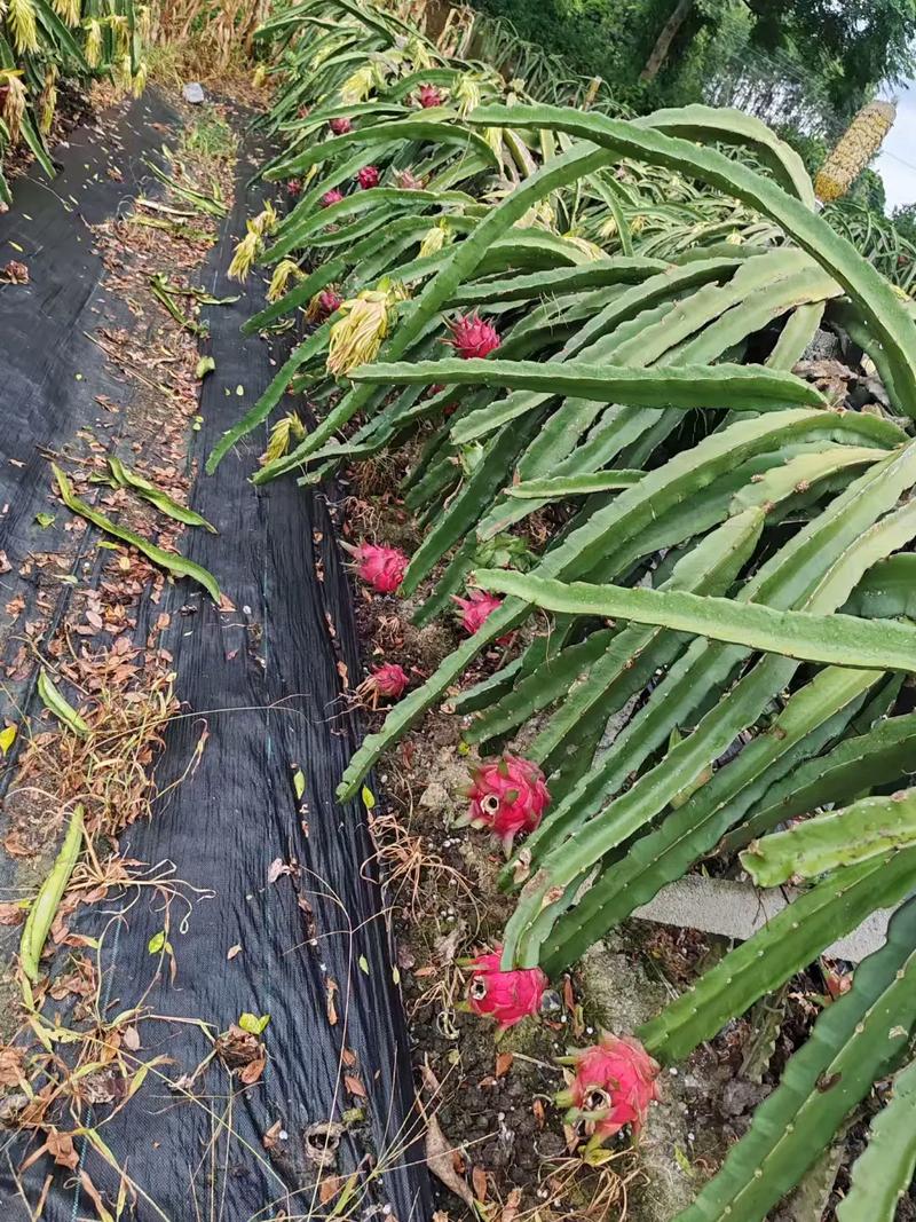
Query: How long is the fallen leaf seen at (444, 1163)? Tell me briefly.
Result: Approximately 9.5 cm.
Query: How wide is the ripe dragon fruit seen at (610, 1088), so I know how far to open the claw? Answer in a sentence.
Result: That'd be about 7.8 cm.
